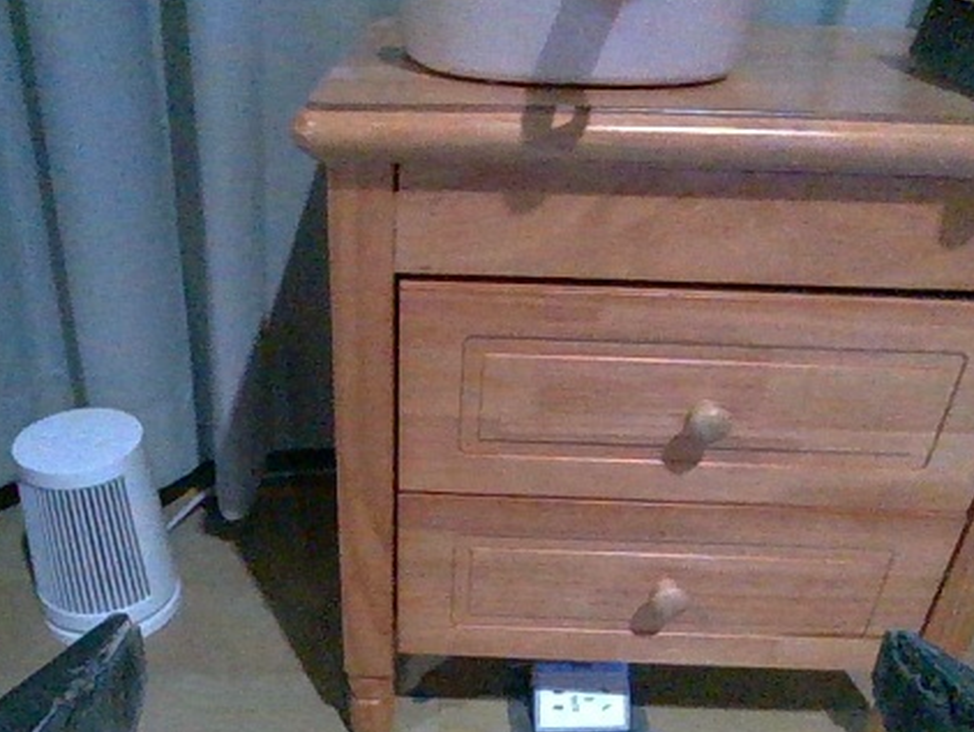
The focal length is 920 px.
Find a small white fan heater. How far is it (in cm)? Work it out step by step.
Position in the image: (93, 516)
Edges: (29, 540), (159, 511)
Span in pixels = sqrt((159 - 29)**2 + (540 - 511)**2) = 133 px
Physical span ~ 11.4 cm
Distance from the camera = focal length * physical span / span in pixels = 920 * 11.4 / 133 = 78.9 cm
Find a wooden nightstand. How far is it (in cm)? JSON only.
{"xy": [707, 393], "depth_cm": 55.6}
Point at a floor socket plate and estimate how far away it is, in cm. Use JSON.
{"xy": [582, 712], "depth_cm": 73.1}
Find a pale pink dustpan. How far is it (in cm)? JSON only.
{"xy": [582, 12], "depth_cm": 49.1}
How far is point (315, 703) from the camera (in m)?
0.777
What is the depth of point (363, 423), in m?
0.568
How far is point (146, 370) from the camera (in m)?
0.866
